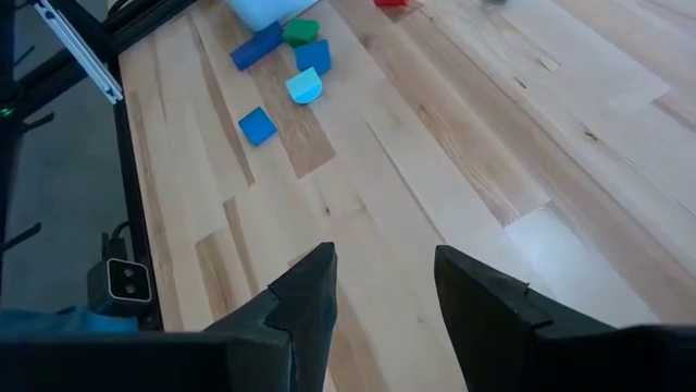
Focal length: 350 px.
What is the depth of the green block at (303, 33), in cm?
43.0
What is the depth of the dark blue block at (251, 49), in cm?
44.7
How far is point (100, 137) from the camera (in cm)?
190.0
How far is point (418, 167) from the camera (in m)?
0.32
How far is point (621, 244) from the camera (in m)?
0.25
